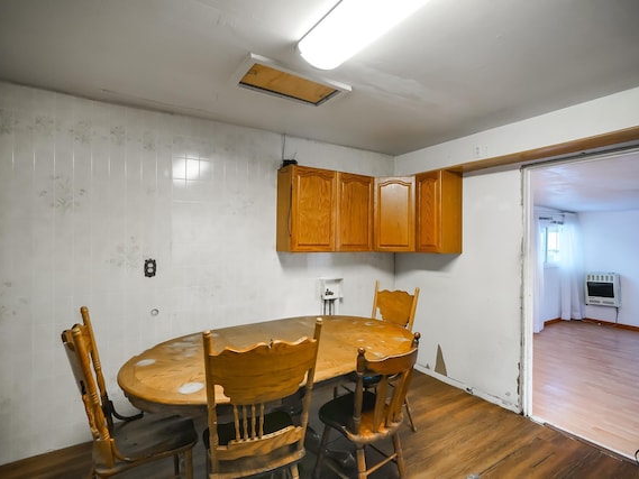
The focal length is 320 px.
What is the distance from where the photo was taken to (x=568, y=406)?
2.83 m

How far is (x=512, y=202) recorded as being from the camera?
2.81 metres

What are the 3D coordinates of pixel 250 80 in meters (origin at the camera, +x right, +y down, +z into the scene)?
(-0.44, -1.04, 2.09)

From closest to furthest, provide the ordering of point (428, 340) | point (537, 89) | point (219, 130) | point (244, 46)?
point (244, 46) < point (537, 89) < point (219, 130) < point (428, 340)

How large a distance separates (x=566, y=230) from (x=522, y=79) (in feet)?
20.4

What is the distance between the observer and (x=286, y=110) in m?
2.60

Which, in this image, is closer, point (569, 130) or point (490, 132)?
point (569, 130)

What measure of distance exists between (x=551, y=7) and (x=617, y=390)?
3.80 m

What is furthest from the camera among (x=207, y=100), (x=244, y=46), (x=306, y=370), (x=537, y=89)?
(x=207, y=100)

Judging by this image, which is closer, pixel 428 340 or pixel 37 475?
pixel 37 475

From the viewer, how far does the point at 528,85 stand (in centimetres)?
201

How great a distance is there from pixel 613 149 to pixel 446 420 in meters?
2.45

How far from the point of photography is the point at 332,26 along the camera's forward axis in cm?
144

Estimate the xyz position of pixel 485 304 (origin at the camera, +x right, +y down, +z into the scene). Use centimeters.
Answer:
(161, 63, 299)

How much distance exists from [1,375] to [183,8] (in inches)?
98.8

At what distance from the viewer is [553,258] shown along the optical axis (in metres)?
6.36

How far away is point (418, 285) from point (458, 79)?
2344 mm

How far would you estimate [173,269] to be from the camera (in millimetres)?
2681

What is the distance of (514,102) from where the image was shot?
89.2 inches

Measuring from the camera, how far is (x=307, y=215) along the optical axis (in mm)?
3017

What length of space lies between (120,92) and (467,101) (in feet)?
8.18

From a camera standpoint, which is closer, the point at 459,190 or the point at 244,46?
the point at 244,46

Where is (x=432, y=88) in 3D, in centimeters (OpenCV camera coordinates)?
(77, -103, 212)
